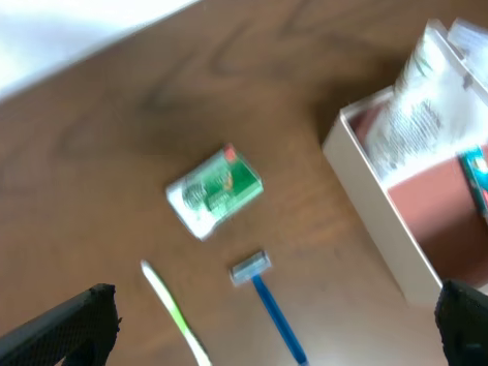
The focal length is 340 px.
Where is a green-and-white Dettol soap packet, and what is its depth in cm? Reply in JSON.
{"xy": [218, 188], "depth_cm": 34.8}
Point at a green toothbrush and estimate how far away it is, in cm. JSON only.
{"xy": [158, 286], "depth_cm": 34.3}
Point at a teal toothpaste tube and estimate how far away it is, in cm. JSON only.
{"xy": [473, 160], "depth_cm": 38.1}
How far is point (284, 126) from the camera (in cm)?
40.1
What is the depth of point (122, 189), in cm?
37.4
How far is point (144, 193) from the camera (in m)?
0.37
